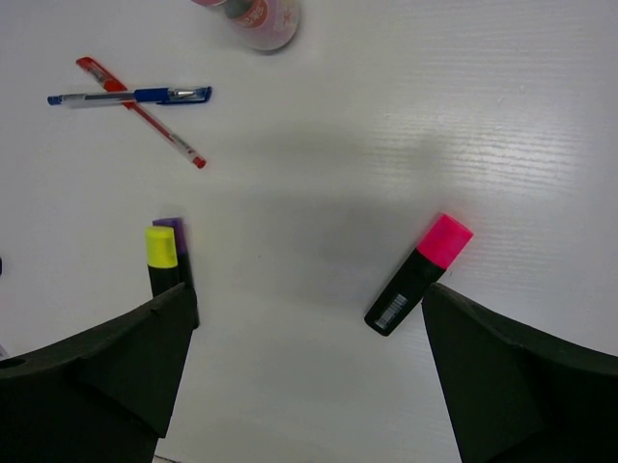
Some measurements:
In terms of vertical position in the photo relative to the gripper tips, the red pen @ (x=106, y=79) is further up.
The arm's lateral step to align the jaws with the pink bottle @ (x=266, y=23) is 2.7 centimeters to the left.
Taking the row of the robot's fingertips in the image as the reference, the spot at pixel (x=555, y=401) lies below it.
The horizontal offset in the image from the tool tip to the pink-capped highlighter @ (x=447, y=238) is 9.7 centimeters to the right.
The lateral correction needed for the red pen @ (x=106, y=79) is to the left.
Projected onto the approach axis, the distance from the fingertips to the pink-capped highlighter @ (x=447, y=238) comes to 9.2 centimeters.
